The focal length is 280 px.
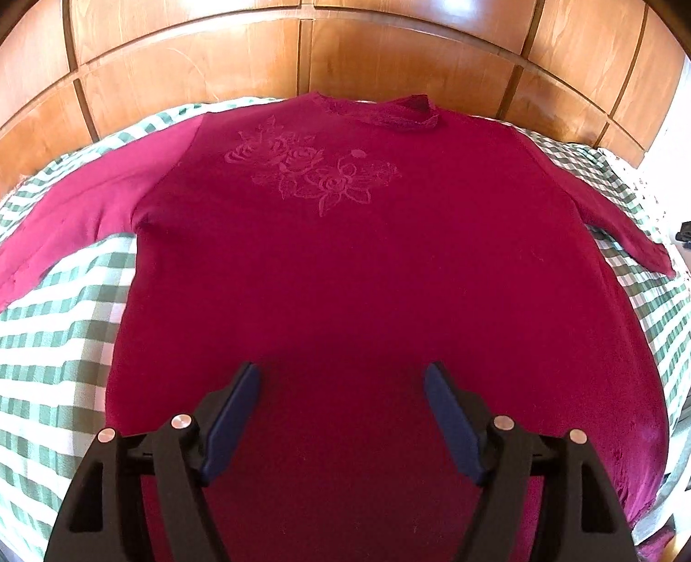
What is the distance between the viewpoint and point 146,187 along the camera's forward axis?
0.543ft

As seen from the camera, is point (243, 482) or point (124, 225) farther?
point (124, 225)

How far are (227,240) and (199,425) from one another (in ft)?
0.378

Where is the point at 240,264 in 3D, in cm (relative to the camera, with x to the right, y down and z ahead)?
(-5.9, -1.0, 14.9)

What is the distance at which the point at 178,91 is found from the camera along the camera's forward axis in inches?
12.38

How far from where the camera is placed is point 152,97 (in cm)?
30.4

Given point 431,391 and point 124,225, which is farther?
point 124,225

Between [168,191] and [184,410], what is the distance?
153 millimetres

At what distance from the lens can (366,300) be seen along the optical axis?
0.470 feet

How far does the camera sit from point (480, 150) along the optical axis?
0.790 feet

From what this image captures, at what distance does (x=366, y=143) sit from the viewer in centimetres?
22.2

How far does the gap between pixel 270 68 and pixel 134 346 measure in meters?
0.423

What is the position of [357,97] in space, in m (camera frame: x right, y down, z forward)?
(0.021, -0.309, 0.396)

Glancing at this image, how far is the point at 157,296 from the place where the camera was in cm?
13.2

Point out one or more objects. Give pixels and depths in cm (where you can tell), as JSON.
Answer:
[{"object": "crimson sweater", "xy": [340, 244], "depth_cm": 16.2}, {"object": "wooden panelled wall", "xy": [294, 48]}, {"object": "green-checked bedcover", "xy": [42, 355]}]

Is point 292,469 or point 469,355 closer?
point 292,469

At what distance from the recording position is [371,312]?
0.140 metres
